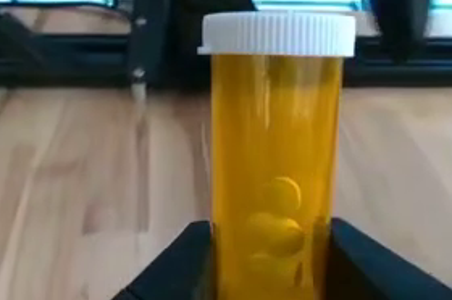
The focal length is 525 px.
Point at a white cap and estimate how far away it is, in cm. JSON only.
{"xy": [278, 34], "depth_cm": 8.8}
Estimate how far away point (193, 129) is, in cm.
43.5
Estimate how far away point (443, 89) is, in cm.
51.5
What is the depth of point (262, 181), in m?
0.09
